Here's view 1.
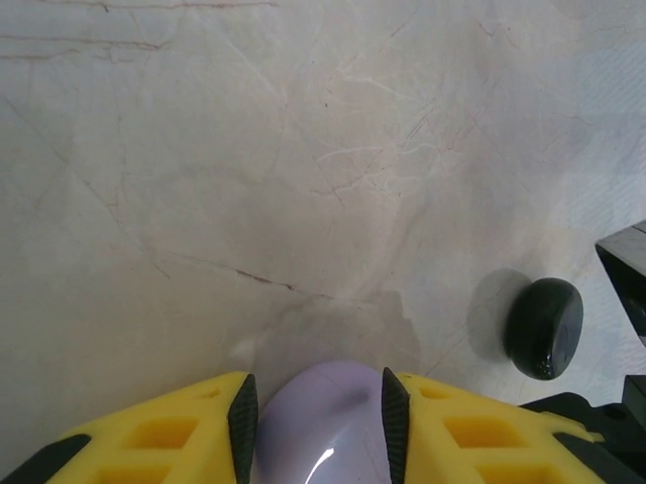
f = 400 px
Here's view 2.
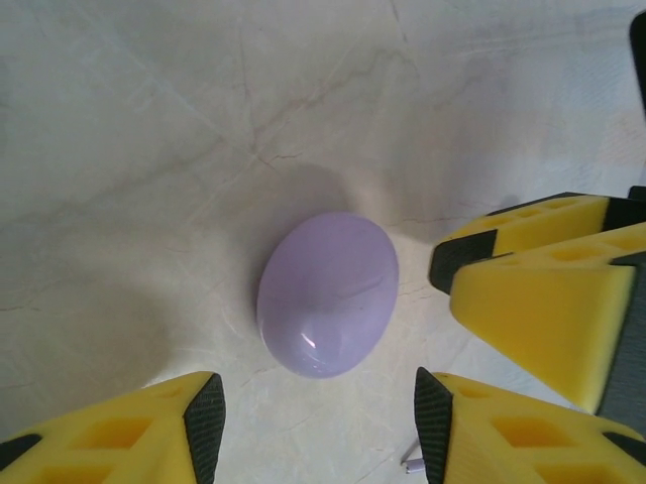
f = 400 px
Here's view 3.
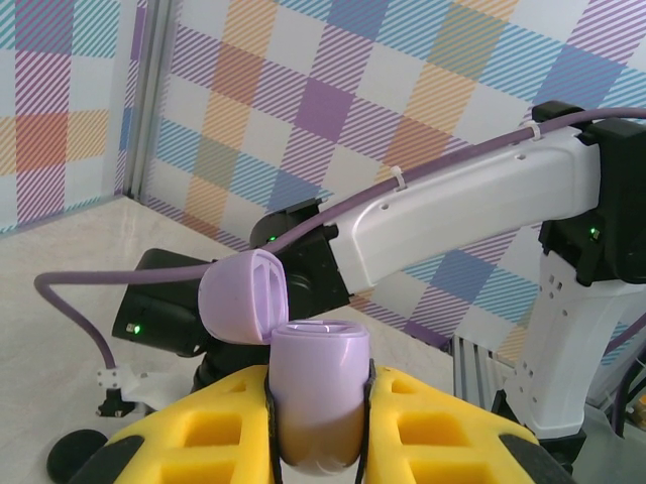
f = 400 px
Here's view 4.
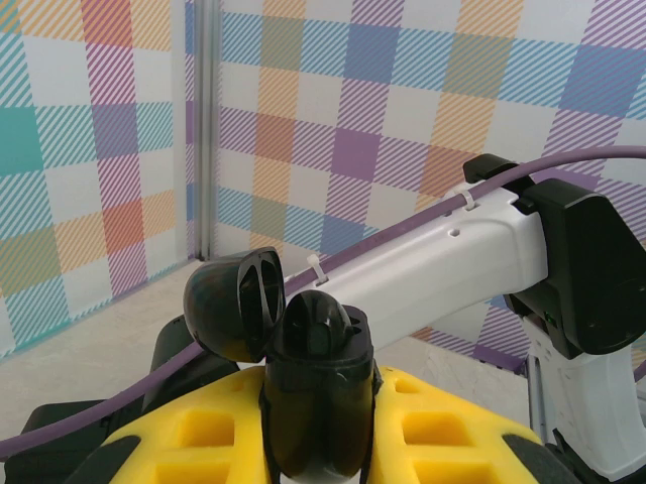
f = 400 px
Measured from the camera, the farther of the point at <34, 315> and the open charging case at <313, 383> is the point at <34, 315>.
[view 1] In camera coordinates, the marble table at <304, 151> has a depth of 10 cm.
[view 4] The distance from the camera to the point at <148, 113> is 73 cm.
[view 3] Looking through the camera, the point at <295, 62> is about 69 cm away.
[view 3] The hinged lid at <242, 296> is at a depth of 9 cm.
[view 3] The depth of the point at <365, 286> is 27 cm.
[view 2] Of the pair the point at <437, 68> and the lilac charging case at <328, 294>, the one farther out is the point at <437, 68>.
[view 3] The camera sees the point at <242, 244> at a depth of 85 cm.
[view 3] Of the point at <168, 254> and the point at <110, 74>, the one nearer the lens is the point at <168, 254>.
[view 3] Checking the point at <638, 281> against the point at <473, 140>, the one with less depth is the point at <638, 281>.
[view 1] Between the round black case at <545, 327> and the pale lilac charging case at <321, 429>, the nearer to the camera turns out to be the pale lilac charging case.
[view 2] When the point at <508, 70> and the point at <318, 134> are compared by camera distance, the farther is the point at <508, 70>.
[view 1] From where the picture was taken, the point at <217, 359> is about 9 cm away.
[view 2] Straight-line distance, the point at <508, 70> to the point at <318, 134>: 13 cm.
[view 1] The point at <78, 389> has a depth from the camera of 7 cm.
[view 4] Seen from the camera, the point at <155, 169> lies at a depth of 78 cm.
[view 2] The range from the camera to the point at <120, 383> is 9 cm.
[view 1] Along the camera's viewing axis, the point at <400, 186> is 12 cm out.
